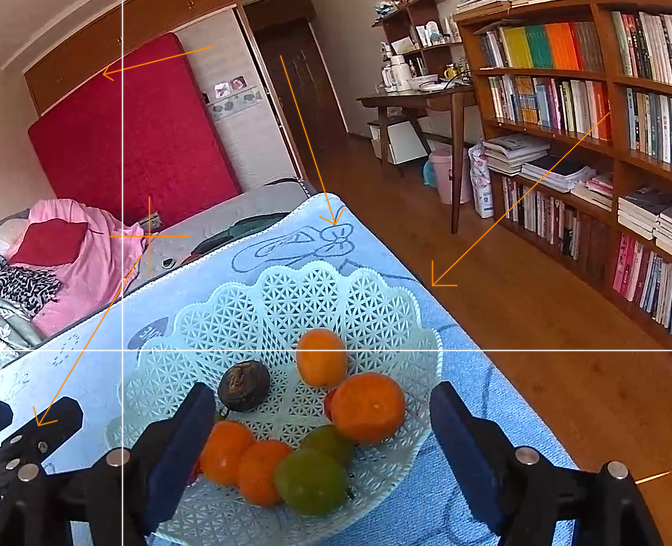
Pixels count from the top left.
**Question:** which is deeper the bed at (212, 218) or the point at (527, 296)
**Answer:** The farther one is the bed at (212, 218).

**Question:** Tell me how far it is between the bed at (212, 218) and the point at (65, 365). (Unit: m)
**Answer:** I get 1.69 m.

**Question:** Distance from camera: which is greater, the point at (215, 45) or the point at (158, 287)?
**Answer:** The point at (215, 45) is farther.

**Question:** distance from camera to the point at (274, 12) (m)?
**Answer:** I'd estimate 3.70 m.

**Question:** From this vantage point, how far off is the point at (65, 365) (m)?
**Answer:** 0.36 m or so.

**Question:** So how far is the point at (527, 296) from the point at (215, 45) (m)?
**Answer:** Around 3.21 m, point to point.

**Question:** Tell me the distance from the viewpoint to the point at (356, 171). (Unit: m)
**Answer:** About 3.22 m.

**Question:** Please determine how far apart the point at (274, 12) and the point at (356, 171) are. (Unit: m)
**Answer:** Roughly 2.89 m.

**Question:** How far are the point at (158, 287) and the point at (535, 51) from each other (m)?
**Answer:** roughly 1.50 m

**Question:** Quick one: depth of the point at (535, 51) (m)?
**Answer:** Approximately 0.98 m.

